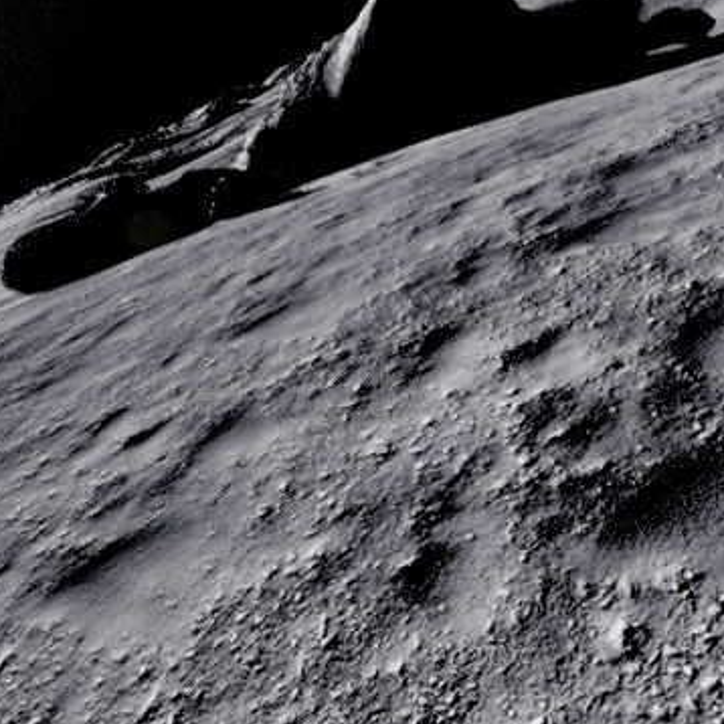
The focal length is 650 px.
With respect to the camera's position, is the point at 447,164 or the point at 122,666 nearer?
the point at 122,666

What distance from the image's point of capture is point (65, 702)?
3.98 meters

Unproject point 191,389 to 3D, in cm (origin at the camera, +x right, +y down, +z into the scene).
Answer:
(-205, 31, 750)

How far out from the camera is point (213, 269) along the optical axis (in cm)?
1218

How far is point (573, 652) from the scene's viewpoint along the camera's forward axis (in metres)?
3.16

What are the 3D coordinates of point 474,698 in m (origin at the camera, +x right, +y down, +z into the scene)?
(0.48, 1.52, 3.13)

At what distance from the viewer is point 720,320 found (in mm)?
4886

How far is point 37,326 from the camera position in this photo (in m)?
14.0

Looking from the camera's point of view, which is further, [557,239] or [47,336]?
[47,336]

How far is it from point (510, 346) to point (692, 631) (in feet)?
9.54

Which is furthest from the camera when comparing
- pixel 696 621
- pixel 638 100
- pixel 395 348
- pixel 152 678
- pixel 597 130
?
pixel 638 100

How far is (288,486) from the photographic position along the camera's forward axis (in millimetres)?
5068

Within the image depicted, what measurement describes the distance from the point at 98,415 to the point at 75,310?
6.89m

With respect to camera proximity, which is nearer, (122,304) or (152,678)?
(152,678)

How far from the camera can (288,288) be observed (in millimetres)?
9331

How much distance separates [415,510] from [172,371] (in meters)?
4.93

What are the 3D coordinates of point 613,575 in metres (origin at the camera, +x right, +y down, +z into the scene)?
(1.20, 1.03, 3.42)

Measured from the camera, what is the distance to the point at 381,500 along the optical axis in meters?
4.52

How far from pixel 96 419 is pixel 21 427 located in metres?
1.67

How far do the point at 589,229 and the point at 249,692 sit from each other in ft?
18.7

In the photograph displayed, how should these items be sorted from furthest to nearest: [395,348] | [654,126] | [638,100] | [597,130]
[638,100] > [597,130] > [654,126] > [395,348]

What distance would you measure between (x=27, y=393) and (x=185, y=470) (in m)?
5.53

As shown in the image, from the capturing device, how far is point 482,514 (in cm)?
408
